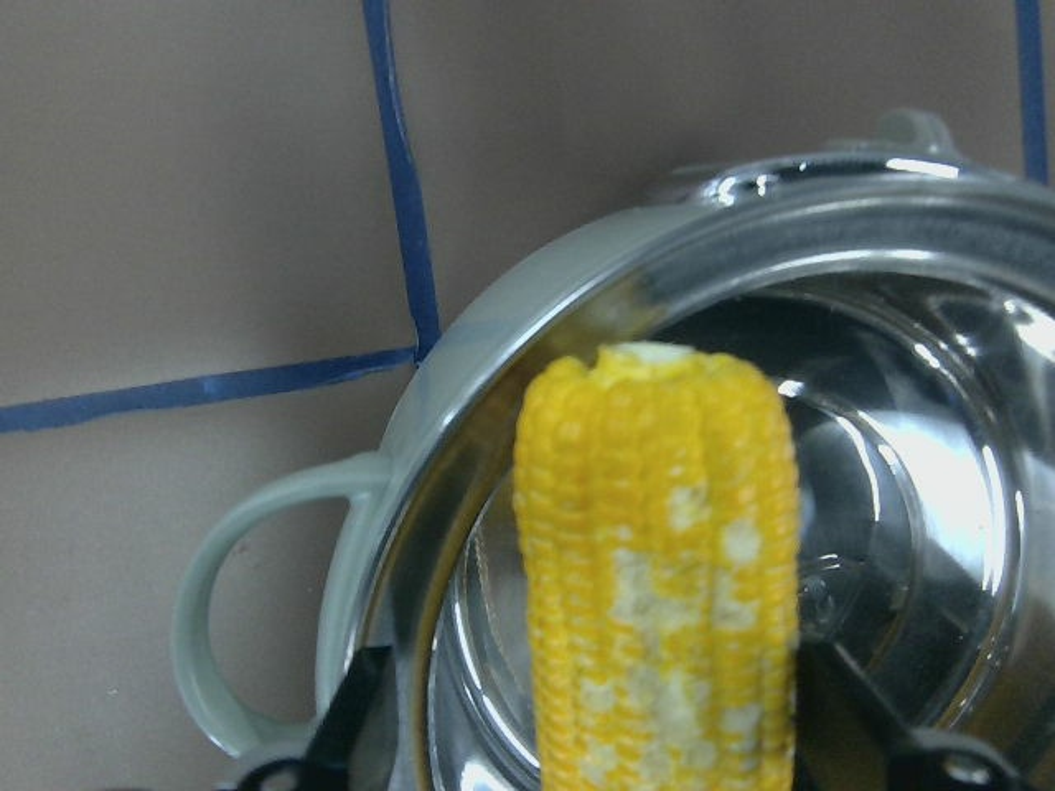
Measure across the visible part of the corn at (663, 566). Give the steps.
Physical size ≈ 5.1 cm
Edge pixels: (525, 566), (795, 566)
Size in the image = 795 - 525 = 270 px
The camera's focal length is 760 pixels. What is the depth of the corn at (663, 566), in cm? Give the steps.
Distance from the camera = focal length * physical size / size in the image = 760 * 5.1 / 270 = 14.4 cm
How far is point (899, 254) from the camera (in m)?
0.161
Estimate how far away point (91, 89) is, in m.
0.254
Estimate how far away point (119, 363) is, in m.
0.268
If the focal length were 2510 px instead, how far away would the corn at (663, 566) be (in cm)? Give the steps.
Distance from the camera = focal length * physical size / size in the image = 2510 * 5.1 / 270 = 47.4 cm
